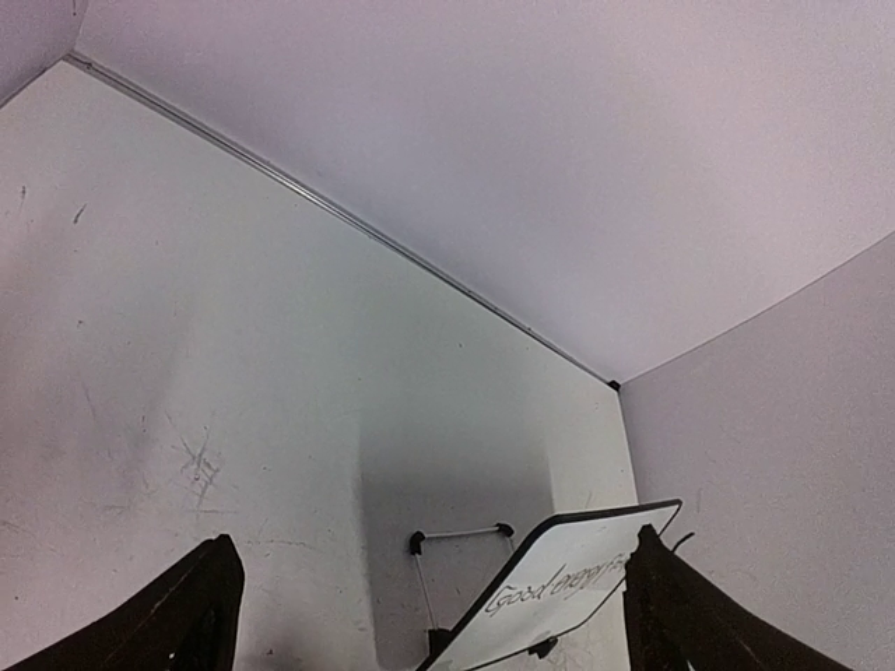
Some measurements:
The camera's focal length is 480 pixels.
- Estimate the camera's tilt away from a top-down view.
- about 54 degrees
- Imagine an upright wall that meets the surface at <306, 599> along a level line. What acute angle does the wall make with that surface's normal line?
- about 0 degrees
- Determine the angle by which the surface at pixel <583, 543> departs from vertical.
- about 34 degrees
